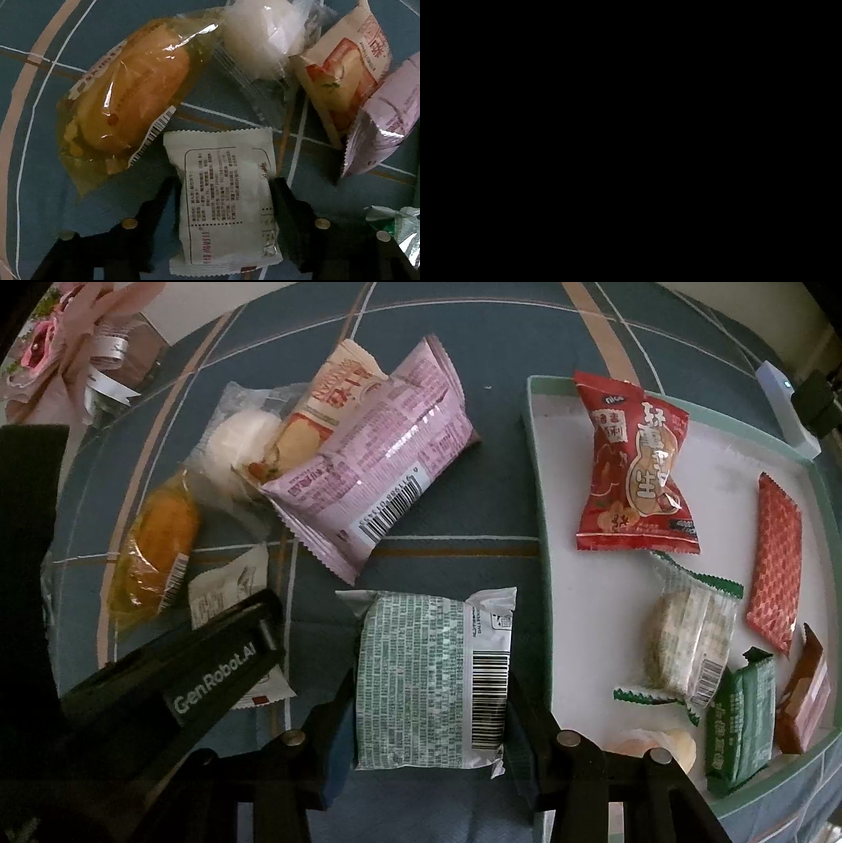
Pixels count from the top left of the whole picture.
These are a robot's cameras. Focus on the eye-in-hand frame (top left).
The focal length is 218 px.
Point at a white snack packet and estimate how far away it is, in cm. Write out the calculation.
Position in the image: (224, 198)
Edge pixels: (179, 204), (272, 199)
Span in the image = √((272 − 179)² + (204 − 199)²) = 93 px
True span ≈ 4.5 cm
Depth = focal length × true span ÷ span in the image = 218 × 4.5 ÷ 93 = 10.5 cm
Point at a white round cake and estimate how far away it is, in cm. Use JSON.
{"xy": [262, 39], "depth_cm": 10.8}
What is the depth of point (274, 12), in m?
0.11
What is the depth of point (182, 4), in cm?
14.8
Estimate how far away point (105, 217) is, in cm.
11.5
